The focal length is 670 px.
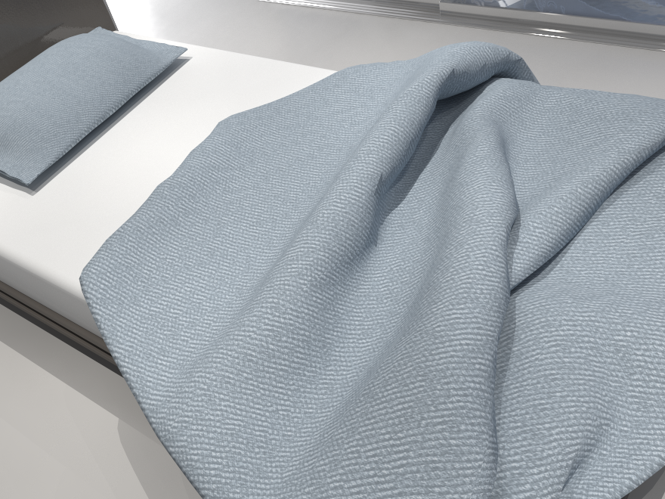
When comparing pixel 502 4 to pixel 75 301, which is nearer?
pixel 75 301

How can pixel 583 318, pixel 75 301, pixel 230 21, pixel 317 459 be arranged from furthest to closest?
pixel 230 21 → pixel 75 301 → pixel 583 318 → pixel 317 459

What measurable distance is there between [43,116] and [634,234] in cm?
154

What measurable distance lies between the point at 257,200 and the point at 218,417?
588 millimetres

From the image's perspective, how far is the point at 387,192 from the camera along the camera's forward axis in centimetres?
144

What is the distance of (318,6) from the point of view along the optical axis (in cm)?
326

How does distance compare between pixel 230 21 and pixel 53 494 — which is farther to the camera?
pixel 230 21

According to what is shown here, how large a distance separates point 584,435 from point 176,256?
883mm

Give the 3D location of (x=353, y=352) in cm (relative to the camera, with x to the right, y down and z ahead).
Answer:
(4, 18, 120)

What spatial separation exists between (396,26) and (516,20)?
0.52 m

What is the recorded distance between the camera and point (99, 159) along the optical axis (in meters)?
1.86

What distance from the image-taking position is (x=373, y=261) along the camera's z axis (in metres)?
1.34

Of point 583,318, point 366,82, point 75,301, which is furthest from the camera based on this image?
point 366,82

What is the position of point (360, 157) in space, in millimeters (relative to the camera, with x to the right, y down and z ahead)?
(57, -190, 1391)

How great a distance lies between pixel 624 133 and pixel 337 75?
2.65 ft

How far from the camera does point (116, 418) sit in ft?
5.73

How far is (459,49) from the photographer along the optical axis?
5.29 ft

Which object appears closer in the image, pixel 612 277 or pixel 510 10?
pixel 612 277

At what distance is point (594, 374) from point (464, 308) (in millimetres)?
216

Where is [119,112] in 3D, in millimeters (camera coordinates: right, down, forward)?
(-650, -419, 2027)

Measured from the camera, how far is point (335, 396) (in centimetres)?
114

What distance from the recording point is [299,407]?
1.13 meters

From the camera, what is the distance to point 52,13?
2.31 meters
